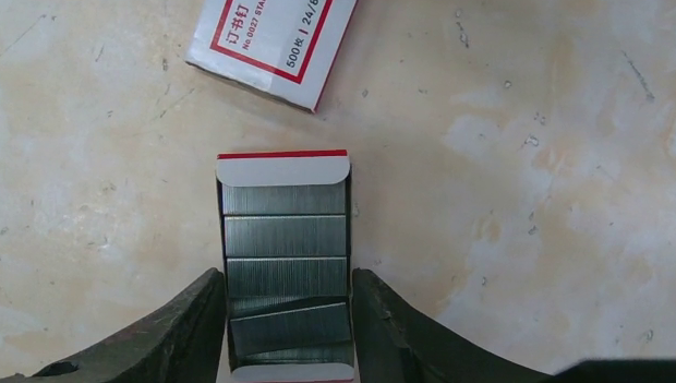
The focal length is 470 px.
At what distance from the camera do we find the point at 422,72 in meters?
0.146

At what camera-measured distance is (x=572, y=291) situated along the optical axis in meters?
0.158

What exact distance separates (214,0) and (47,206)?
0.082 meters

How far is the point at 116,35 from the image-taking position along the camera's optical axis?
137mm

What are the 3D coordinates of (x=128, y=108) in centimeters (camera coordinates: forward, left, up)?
(14.0, 6.4, 2.5)

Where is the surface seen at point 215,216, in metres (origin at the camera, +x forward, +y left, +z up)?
(0.146, 0.039, -0.008)

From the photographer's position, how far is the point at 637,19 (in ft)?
0.491

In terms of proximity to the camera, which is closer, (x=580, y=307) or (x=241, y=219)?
(x=241, y=219)

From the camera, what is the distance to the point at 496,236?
0.505 ft

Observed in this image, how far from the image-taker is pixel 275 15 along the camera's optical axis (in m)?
0.129

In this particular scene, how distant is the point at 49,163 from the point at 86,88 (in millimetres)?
26

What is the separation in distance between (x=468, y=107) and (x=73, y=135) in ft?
0.398

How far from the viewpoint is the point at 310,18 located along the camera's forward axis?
13.0cm

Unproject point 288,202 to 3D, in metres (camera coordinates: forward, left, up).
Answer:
(0.136, 0.015, -0.003)

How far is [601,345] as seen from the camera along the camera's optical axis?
0.161m

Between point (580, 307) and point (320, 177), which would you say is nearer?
point (320, 177)

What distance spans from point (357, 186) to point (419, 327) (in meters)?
0.061

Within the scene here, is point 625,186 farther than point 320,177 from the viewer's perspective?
Yes

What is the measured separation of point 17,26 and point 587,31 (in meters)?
0.170

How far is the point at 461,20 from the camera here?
0.145m

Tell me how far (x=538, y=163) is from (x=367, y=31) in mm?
67
